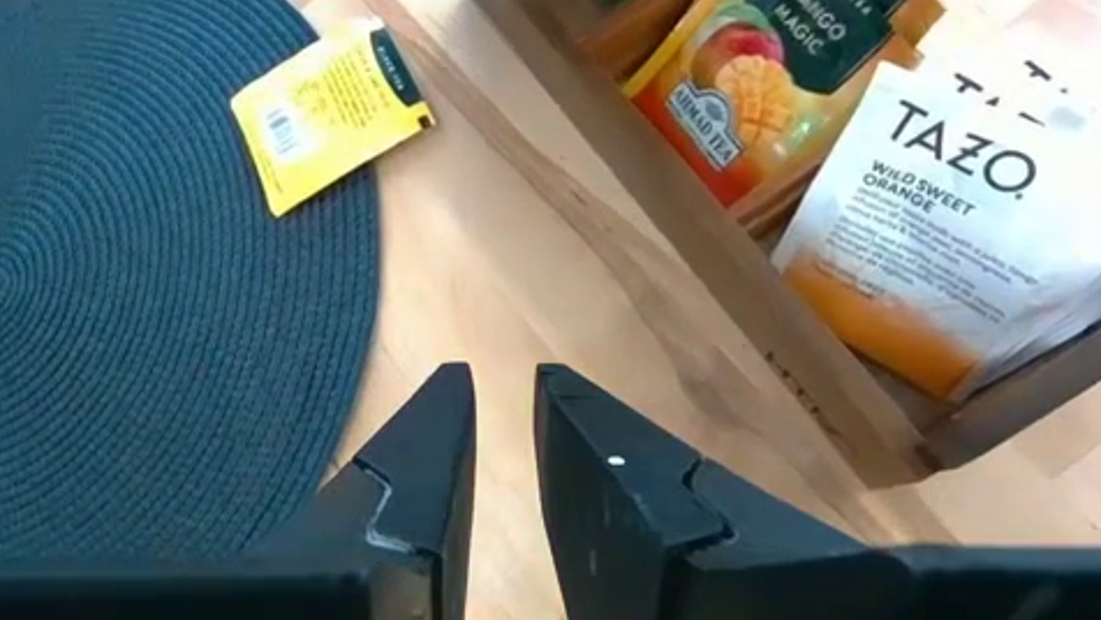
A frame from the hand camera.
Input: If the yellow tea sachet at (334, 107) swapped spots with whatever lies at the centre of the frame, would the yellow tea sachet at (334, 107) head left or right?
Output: Right.
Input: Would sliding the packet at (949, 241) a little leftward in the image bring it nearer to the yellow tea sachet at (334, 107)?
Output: Yes.
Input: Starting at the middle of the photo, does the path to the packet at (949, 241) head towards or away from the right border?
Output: Towards.
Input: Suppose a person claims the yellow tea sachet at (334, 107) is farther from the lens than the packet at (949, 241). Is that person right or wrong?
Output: Right.
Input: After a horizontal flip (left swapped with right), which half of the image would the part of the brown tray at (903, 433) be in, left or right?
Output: Left.
